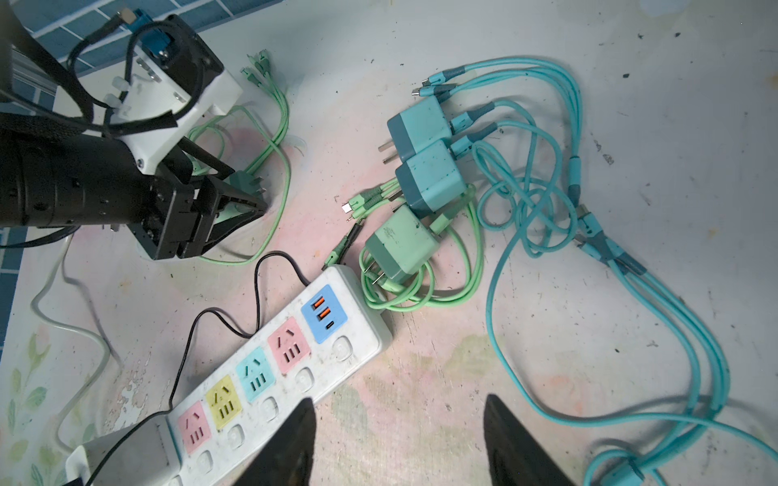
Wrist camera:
<question>Cropping slivers off the image's upper edge, which object is lost sooner, the strip or the light green charger?</question>
<answer>the light green charger</answer>
<question>Rotate this image 180 degrees: would the strip then appear lower than the light green charger?</question>
<answer>no</answer>
